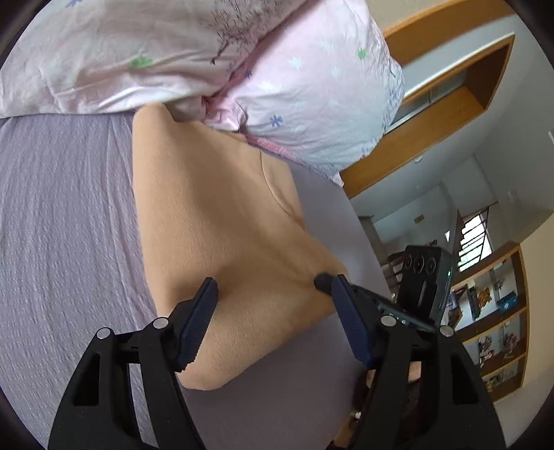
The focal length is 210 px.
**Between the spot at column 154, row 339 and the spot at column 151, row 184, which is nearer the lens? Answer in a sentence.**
The spot at column 154, row 339 is closer.

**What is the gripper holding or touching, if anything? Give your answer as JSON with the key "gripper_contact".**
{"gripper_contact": "tan cloth"}

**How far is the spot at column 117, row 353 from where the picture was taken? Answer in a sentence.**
It's roughly 56 mm from the lens.

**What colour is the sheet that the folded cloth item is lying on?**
Greyish purple

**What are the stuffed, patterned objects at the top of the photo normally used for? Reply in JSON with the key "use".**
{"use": "resting the head on while sleeping"}

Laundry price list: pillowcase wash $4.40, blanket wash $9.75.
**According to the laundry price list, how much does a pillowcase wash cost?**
$4.40

